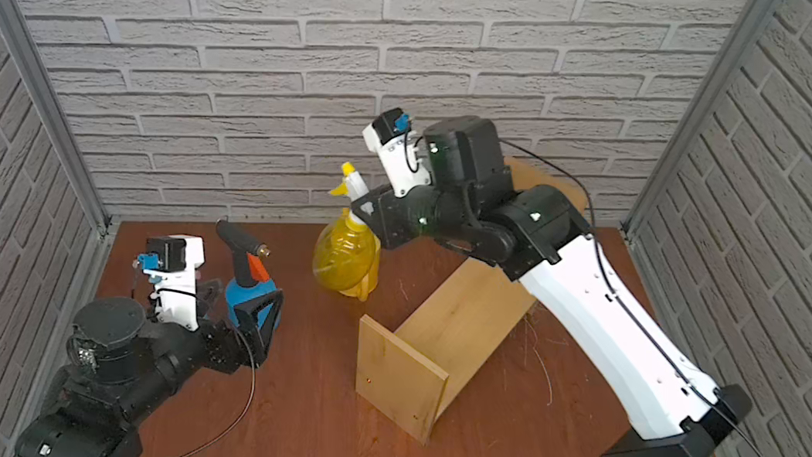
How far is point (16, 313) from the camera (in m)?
0.954
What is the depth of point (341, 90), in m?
1.024
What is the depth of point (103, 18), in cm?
92.1
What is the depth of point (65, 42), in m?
0.952
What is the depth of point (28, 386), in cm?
100.9
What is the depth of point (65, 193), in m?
1.135
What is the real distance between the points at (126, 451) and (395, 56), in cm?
78.3
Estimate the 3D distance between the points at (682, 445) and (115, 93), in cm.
101.9
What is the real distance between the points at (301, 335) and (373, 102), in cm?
45.5
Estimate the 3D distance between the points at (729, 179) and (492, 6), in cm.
51.2
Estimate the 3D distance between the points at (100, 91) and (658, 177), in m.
1.106
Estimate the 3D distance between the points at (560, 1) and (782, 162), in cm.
42.1
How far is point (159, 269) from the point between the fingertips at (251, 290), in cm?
13.8
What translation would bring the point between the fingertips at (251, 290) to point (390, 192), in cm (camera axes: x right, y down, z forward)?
15.8, -11.0, -1.8
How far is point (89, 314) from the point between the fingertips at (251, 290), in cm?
21.0
